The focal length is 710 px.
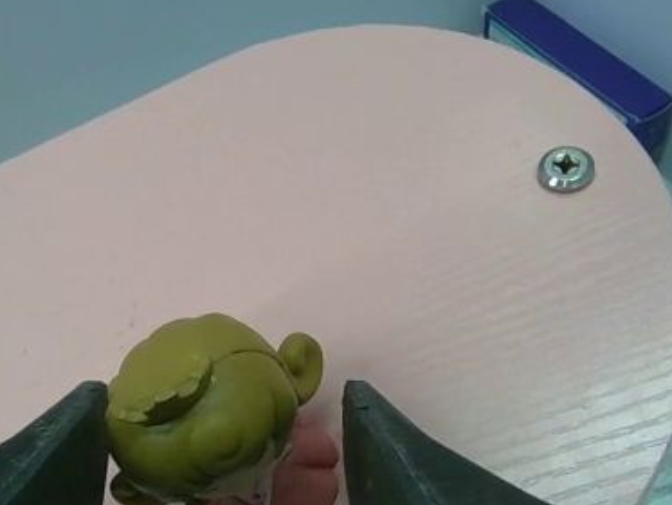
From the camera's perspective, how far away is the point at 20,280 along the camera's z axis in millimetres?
203

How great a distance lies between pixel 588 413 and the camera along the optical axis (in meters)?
0.15

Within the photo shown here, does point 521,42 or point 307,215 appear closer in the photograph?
point 307,215

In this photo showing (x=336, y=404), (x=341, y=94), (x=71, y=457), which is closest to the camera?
(x=71, y=457)

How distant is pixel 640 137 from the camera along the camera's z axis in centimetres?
59.6

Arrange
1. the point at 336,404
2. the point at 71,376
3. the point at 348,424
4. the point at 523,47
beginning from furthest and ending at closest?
1. the point at 523,47
2. the point at 71,376
3. the point at 336,404
4. the point at 348,424

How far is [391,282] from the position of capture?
0.571 ft

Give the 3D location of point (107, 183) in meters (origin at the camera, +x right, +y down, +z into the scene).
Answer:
(-0.072, -0.022, 0.217)

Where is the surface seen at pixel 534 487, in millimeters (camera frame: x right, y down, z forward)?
(39, 46, 141)

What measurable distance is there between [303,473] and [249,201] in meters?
0.08

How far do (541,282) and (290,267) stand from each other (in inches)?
2.38

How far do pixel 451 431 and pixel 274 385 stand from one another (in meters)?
0.05

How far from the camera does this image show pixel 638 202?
0.560 feet

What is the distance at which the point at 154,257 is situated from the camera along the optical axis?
0.20m

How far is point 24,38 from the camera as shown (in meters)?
0.49

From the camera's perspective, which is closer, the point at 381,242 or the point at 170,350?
the point at 170,350

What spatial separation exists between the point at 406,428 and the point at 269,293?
0.07 m

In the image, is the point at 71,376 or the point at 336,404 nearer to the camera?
the point at 336,404

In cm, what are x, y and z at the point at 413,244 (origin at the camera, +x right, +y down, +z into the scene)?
(1.9, -0.2, 17.8)

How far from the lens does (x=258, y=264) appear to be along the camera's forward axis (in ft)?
0.61

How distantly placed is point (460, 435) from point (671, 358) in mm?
45

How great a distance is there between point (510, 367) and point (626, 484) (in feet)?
0.10

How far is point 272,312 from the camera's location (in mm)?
177
